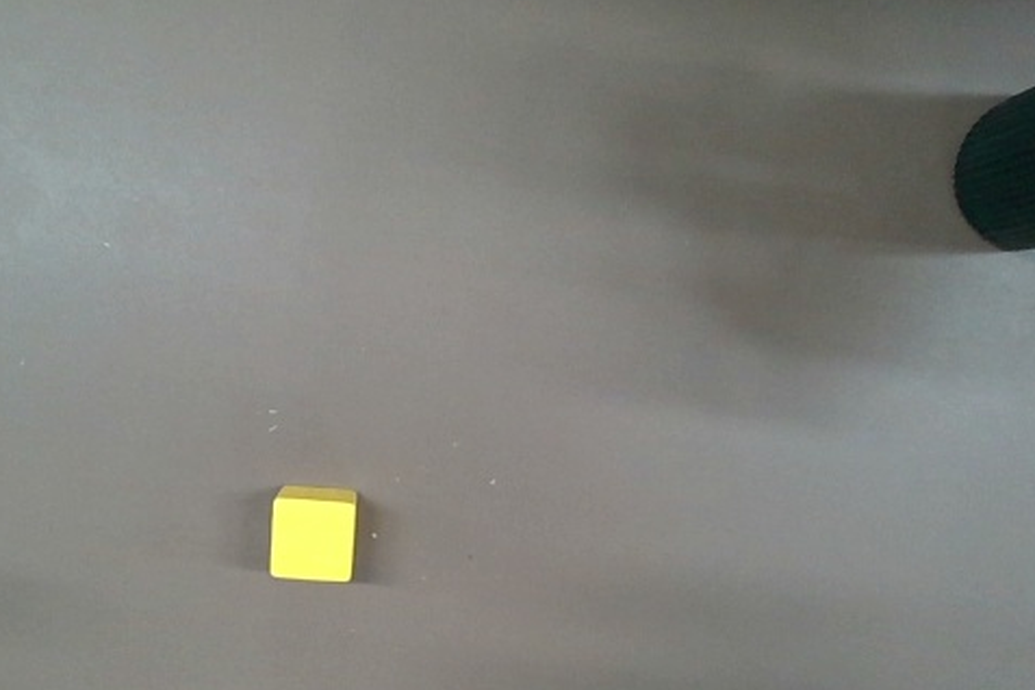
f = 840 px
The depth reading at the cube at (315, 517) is 20.0 inches.
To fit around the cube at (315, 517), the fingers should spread 2.0 inches.
